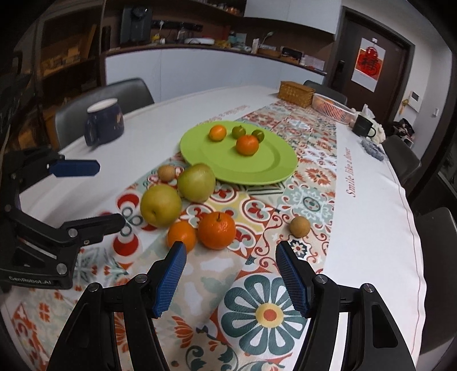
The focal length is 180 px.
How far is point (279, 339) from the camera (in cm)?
12.6
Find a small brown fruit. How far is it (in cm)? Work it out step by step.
Position in the image: (300, 226)
Edge pixels: (292, 234), (307, 219)
Size in pixels = √((307 - 292)² + (234 - 219)²) = 21 px
True size ≈ 2.6 cm
Depth = focal length × true size / size in pixels = 180 × 2.6 / 21 = 22.3 cm
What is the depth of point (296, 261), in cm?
9.2
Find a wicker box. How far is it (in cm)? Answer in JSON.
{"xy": [296, 93], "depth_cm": 70.5}
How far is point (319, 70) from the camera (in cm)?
140.3
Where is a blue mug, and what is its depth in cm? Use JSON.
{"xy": [105, 120], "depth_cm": 27.5}
